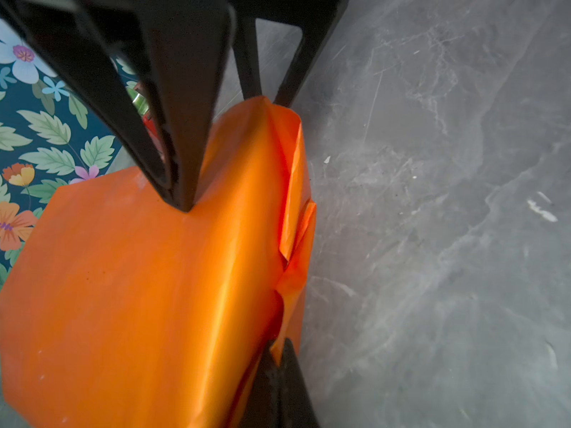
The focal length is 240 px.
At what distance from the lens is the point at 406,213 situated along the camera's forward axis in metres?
0.135

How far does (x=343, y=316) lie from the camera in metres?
0.127

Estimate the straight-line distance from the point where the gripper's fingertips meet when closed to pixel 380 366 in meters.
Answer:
0.050

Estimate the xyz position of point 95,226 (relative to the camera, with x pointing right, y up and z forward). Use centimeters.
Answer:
(-13.3, -0.8, 16.5)

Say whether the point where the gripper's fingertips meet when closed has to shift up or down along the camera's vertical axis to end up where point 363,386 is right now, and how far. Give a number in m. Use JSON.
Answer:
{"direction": "down", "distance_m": 0.021}

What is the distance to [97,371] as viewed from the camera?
0.101 meters

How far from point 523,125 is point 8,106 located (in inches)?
25.70

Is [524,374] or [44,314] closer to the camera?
[524,374]

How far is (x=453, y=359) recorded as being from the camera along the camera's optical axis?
3.86 inches

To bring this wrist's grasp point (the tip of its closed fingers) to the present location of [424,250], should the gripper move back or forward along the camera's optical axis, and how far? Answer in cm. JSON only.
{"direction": "forward", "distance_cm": 2.9}

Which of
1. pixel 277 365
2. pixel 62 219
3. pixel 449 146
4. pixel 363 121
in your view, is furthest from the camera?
pixel 62 219

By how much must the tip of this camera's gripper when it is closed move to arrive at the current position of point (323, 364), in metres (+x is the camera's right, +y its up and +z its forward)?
(0.022, -0.019, 0.028)

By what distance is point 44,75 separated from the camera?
16.76 inches

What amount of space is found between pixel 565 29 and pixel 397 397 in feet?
0.664

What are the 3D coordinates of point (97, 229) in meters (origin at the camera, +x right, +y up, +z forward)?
(-0.127, -0.010, 0.159)

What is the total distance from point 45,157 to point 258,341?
0.563 m

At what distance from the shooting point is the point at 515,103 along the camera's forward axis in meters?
0.133

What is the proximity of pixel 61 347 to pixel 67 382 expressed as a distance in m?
0.022

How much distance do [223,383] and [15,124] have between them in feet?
1.904

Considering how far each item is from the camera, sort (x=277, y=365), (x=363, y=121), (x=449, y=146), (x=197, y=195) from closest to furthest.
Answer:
(x=277, y=365) → (x=197, y=195) → (x=449, y=146) → (x=363, y=121)

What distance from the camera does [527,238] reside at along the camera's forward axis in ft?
0.342

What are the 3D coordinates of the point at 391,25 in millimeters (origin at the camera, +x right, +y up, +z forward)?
(95, 158, 219)

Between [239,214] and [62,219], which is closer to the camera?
[239,214]

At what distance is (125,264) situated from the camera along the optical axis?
0.122m

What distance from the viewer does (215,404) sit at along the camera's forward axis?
0.214ft

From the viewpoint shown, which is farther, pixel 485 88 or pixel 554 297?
pixel 485 88

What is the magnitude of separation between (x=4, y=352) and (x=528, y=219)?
32.0 cm
